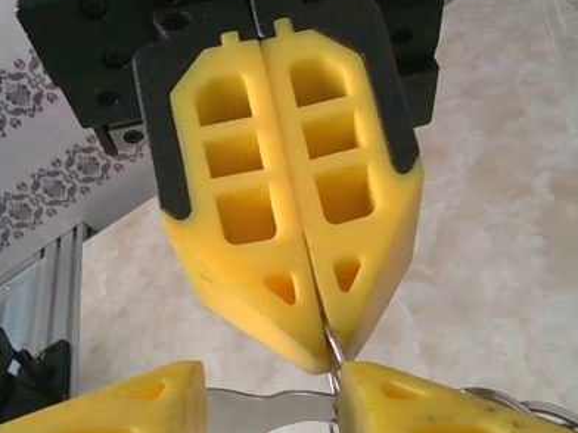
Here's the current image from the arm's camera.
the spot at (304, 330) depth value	10.5 cm
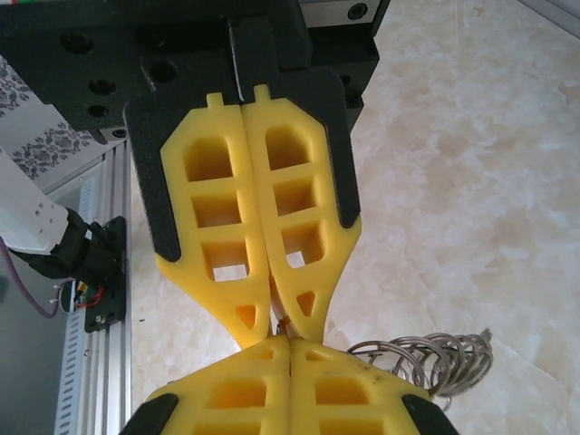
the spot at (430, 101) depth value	49.2 cm
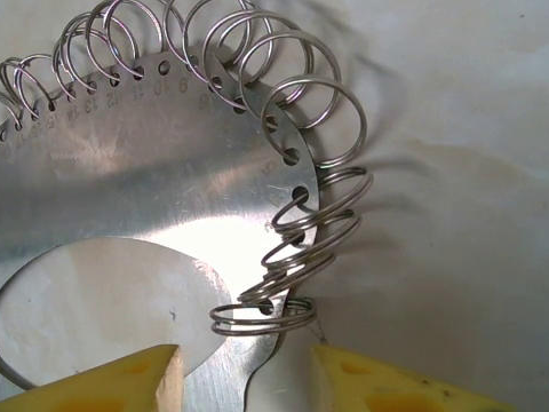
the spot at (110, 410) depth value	6.8 cm
